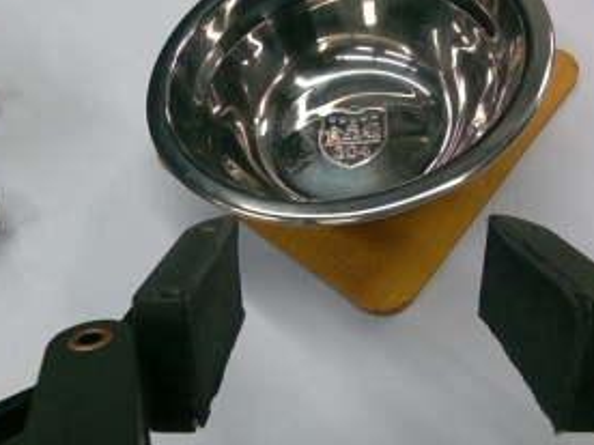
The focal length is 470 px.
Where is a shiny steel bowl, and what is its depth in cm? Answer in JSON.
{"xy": [349, 80], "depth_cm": 20.7}
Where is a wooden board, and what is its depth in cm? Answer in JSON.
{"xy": [377, 259], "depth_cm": 17.0}
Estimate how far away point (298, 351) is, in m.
0.162
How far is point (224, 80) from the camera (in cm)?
19.2
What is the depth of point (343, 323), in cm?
16.4
